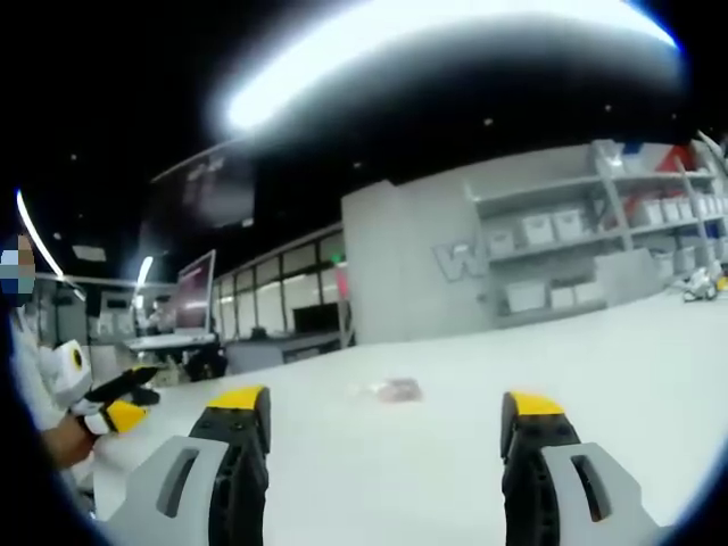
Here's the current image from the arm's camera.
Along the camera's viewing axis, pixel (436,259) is 2.8 m out.
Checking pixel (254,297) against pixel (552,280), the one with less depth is pixel (552,280).
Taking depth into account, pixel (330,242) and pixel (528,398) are 4.1 m apart.
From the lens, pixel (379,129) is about 2.3 m away.
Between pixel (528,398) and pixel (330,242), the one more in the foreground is pixel (528,398).
